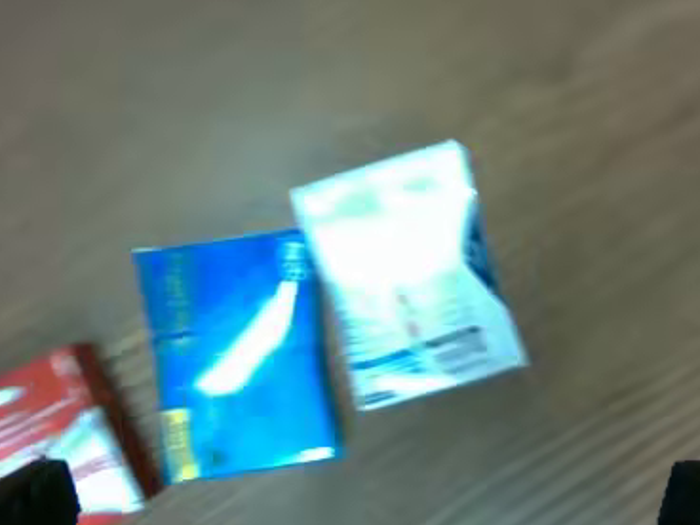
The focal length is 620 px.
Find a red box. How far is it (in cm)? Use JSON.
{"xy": [42, 434], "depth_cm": 29.7}
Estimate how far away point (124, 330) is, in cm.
32.8
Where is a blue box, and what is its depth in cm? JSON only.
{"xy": [238, 352], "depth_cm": 29.8}
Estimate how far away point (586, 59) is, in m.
0.33
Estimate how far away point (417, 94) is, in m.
0.33
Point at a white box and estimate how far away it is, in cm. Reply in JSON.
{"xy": [406, 272], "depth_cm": 28.9}
